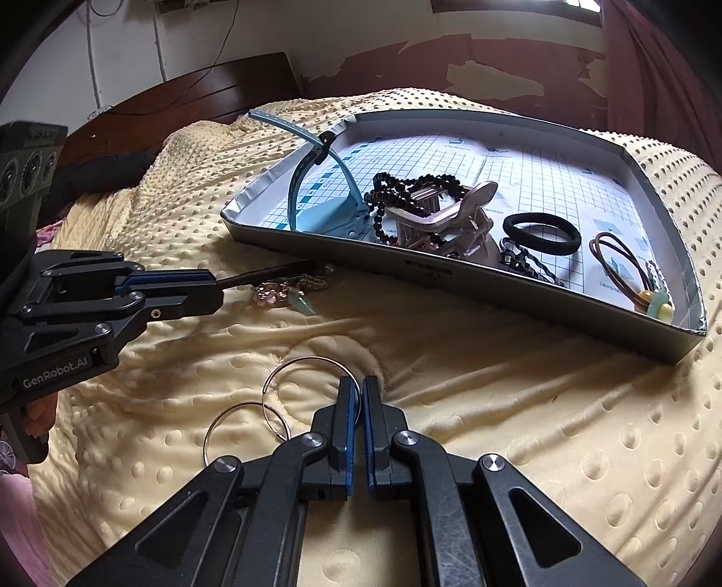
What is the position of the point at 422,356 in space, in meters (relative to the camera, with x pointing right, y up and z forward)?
(0.029, -0.018, 0.117)

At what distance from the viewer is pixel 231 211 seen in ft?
0.698

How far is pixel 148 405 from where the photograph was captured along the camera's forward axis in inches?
4.89

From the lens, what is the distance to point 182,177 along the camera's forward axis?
380mm

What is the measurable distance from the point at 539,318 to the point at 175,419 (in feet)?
0.628

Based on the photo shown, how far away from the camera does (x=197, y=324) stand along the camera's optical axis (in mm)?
149

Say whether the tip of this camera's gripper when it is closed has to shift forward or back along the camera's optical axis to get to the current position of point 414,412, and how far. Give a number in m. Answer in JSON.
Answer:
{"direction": "back", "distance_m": 0.029}

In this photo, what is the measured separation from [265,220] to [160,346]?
0.496ft

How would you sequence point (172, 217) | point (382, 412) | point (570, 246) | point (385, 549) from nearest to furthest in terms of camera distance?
point (385, 549) < point (382, 412) < point (570, 246) < point (172, 217)

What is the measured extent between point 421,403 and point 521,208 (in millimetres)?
160

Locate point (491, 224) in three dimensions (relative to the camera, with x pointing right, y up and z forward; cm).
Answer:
(7.1, 4.7, 12.8)

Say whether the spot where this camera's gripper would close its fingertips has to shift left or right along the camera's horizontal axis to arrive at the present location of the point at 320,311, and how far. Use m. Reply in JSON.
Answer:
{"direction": "left", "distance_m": 0.020}

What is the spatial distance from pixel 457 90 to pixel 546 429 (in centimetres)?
117.9

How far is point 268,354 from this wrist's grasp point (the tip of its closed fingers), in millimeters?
48

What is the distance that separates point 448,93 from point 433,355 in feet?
3.824

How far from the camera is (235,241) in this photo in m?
0.212

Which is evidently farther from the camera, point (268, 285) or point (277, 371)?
point (268, 285)

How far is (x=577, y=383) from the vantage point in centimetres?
8.6

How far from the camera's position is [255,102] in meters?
1.017

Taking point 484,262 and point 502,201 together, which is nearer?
point 484,262

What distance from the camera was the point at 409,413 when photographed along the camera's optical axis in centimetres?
10.1

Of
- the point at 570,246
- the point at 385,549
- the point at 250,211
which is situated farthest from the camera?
the point at 250,211

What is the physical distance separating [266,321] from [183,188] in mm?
361

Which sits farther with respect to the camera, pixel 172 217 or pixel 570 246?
pixel 172 217

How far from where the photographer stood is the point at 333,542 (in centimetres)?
6.8

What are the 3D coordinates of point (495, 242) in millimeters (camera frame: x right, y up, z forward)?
(79, 41, 141)

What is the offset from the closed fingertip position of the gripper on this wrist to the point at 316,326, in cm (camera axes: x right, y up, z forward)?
(-2.1, 3.1, 0.8)
